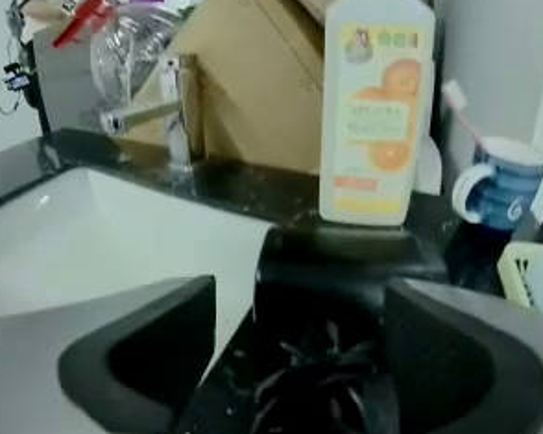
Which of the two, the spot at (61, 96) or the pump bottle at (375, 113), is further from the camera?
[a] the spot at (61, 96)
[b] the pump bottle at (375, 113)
[a] the spot at (61, 96)
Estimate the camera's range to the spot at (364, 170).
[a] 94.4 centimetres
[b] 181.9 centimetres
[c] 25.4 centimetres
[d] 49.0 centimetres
[c] 25.4 centimetres
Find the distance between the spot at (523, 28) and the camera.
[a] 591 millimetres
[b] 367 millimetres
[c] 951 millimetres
[b] 367 millimetres
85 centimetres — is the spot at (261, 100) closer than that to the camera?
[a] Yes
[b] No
[a] Yes
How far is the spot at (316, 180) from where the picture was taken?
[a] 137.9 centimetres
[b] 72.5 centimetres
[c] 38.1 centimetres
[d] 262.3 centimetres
[c] 38.1 centimetres
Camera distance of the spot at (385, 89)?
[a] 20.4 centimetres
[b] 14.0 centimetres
[a] 20.4 centimetres
